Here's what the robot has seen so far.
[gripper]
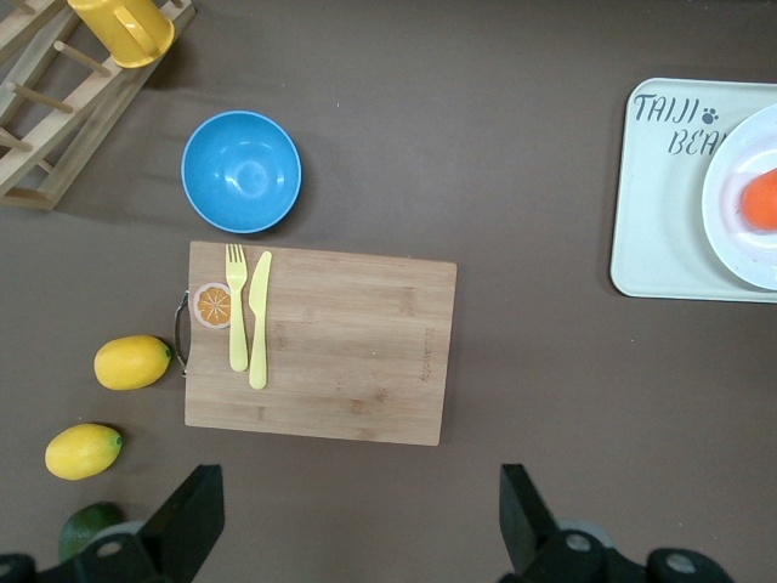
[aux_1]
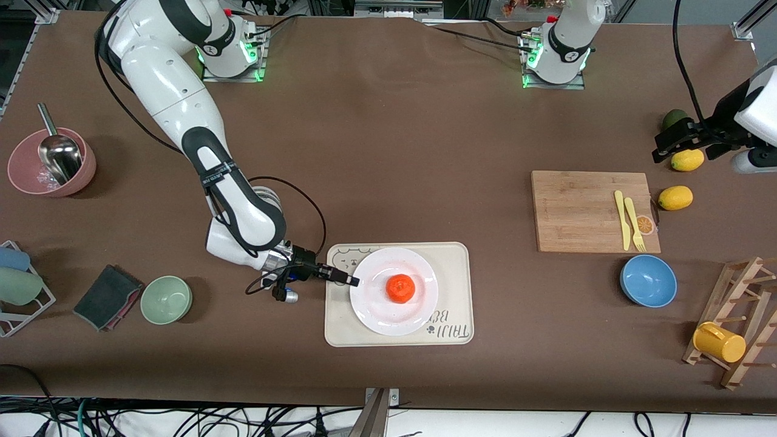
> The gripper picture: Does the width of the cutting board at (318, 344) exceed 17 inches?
no
